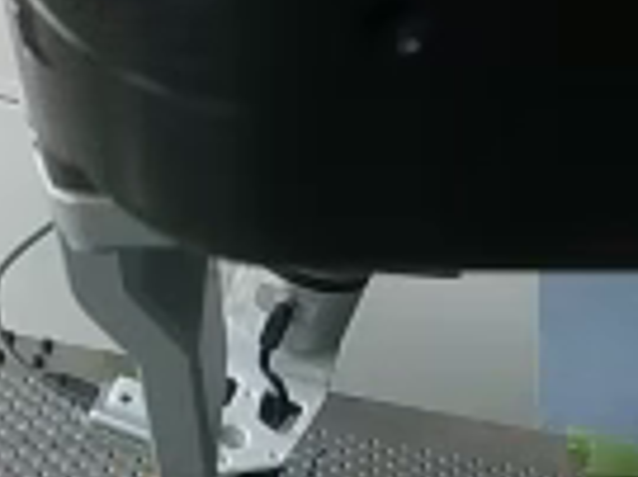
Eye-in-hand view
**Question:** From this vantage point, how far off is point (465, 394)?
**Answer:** 63.3 inches.

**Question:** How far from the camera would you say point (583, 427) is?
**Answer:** 46.5 inches.

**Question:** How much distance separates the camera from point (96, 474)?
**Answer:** 37.7 inches.

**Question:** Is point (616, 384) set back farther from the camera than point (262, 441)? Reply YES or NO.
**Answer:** YES.

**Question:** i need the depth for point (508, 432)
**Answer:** 43.7 inches.

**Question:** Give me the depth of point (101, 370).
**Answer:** 43.0 inches.

